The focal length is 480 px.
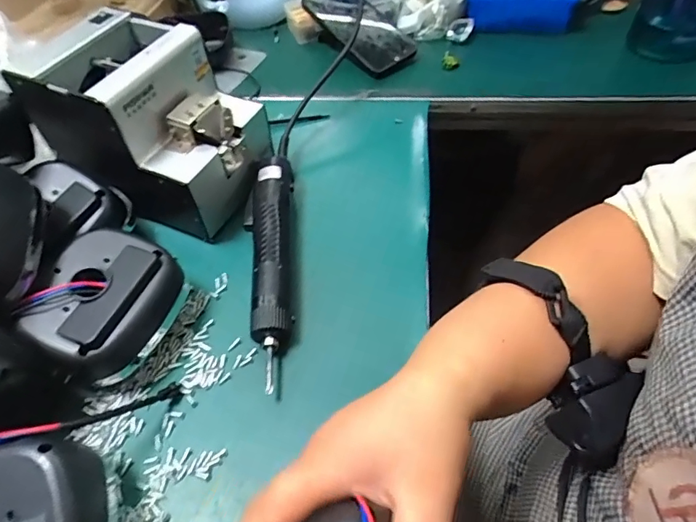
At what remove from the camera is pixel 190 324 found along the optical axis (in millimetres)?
409

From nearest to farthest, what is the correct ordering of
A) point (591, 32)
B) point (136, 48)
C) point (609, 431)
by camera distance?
point (609, 431) → point (136, 48) → point (591, 32)

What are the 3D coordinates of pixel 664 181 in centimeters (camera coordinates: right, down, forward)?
(20.6, -5.2, 31.4)

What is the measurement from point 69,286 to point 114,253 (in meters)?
0.040

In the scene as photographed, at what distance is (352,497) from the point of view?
22.7 cm

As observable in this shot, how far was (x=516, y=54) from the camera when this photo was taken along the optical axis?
0.696 m

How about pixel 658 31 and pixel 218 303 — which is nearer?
pixel 218 303

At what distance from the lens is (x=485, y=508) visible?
463mm

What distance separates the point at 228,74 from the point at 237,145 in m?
0.251

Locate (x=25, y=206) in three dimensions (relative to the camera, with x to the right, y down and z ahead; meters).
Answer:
(-0.253, -0.043, 0.370)

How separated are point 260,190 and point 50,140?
0.216m

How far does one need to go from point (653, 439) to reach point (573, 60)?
0.574 metres

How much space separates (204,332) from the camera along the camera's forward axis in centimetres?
40.4

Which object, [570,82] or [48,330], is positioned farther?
[570,82]

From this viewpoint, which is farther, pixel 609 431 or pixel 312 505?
pixel 609 431

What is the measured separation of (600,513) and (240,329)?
0.287m

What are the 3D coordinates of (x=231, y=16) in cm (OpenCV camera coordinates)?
(-18.6, -38.8, 75.5)

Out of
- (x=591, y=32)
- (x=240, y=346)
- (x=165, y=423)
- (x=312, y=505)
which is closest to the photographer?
(x=312, y=505)

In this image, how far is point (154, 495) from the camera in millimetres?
326

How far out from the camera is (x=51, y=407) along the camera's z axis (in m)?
0.364

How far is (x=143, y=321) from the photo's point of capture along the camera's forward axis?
361 millimetres

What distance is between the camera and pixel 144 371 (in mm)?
383

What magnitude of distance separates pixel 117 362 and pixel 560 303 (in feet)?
1.022
